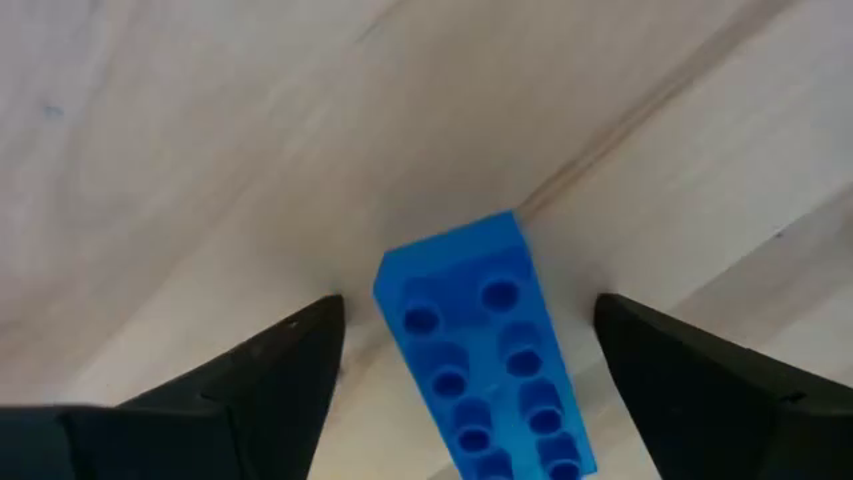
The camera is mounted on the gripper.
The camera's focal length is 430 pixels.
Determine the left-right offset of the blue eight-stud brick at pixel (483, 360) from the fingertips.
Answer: 1 millimeter right.
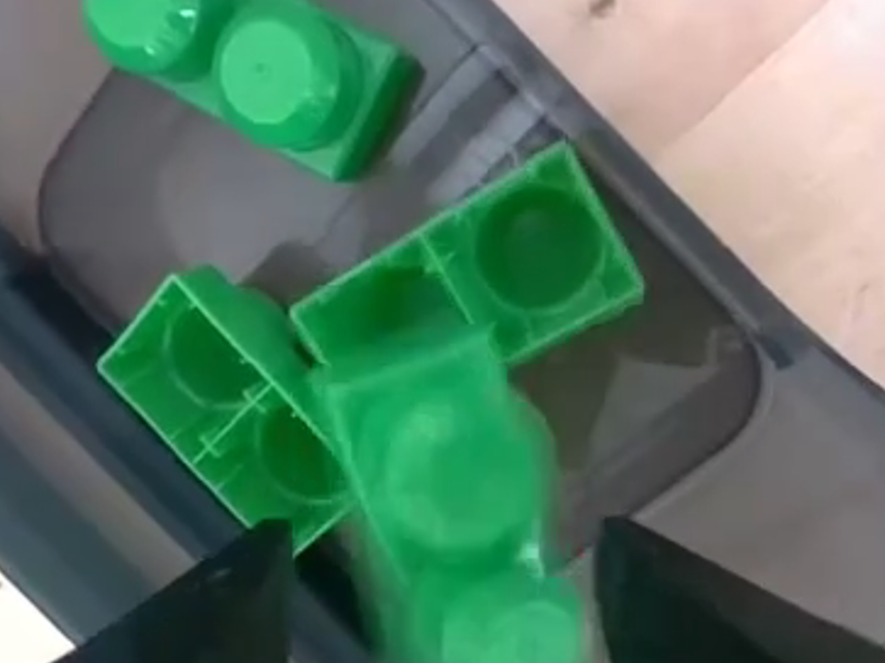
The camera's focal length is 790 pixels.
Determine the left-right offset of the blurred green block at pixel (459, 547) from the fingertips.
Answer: 6 millimeters right.
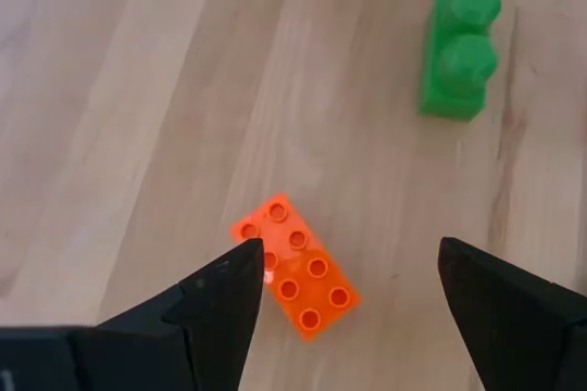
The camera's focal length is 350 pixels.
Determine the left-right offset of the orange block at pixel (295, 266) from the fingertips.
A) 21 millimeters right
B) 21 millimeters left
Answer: B) 21 millimeters left
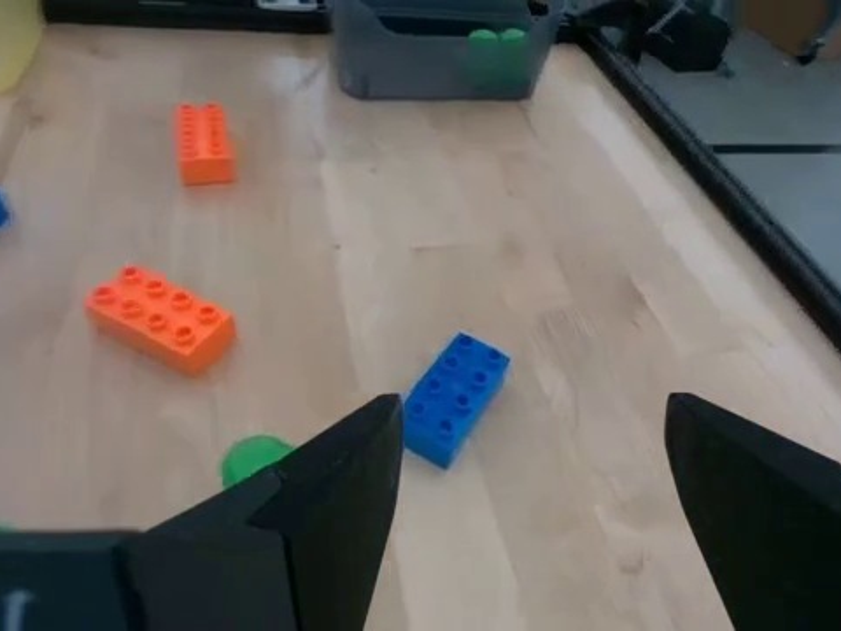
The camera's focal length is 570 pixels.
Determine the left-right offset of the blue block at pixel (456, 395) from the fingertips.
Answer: 20 millimeters left.
